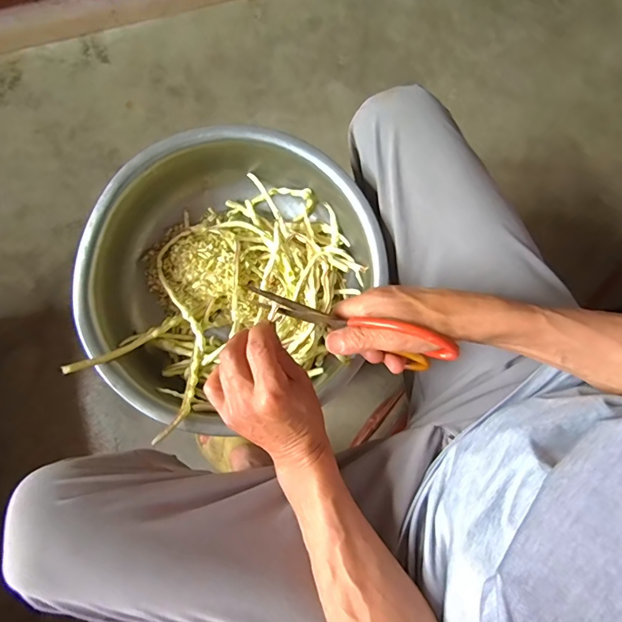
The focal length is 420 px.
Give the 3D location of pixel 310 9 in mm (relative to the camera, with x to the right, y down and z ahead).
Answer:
(-1, -739, 1031)

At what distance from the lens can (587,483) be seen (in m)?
0.28

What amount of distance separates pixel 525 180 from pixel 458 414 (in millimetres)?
686

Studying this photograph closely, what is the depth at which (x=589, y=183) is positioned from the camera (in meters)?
0.91

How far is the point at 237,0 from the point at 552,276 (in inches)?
41.34

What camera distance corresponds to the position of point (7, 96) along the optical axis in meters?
1.01

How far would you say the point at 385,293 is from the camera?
375mm

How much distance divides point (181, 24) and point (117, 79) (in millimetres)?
212

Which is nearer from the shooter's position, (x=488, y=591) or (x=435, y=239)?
(x=488, y=591)

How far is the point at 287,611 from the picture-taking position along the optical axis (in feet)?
1.18

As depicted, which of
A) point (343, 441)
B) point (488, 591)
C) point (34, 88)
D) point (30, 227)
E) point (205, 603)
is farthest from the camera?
point (34, 88)

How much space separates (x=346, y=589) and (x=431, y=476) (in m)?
0.12

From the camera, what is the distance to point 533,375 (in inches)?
16.20

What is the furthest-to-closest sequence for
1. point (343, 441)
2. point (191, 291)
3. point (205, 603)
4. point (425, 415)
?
point (343, 441) > point (191, 291) > point (425, 415) > point (205, 603)

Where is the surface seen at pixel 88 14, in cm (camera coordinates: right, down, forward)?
(-53.0, -70.4, 100.1)

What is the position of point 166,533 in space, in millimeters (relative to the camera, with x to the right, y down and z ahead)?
(-119, 184, 348)

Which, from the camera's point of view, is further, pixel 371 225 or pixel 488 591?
pixel 371 225

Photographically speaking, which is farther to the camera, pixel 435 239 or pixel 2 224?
pixel 2 224

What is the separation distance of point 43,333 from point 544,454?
94.6 centimetres

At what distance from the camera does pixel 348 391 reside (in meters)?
0.85

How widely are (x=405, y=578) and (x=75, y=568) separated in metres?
0.27

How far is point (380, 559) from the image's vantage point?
35.5 cm

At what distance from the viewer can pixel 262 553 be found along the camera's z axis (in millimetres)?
372
